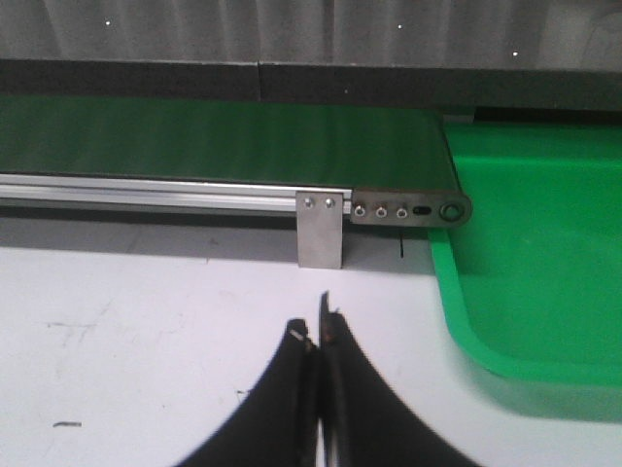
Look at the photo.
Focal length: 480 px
From where the picture was taken, the spot at [437, 136] is about 39 cm away.
The camera's distance to the spot at [464, 342] comes out to 27 cm.
From the spot at [437, 136] to the spot at [339, 338] it is 33 cm.
